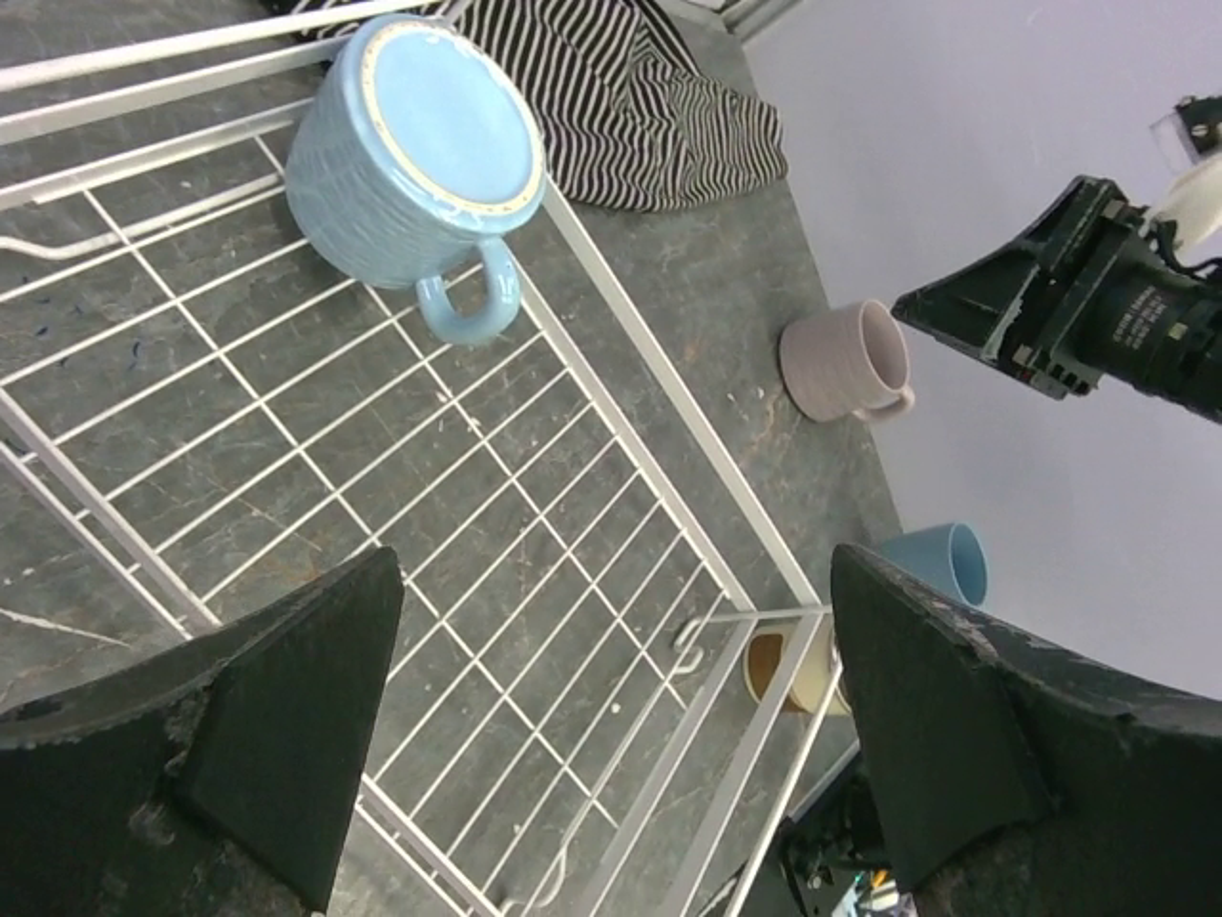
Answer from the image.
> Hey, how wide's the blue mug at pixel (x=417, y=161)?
The blue mug at pixel (x=417, y=161) is roughly 3.7 inches across.
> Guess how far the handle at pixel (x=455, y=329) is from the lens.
By my estimate, the handle at pixel (x=455, y=329) is 14.5 inches from the camera.
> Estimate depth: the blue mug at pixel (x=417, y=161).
Seen from the camera, the blue mug at pixel (x=417, y=161) lies at a depth of 12.0 inches.
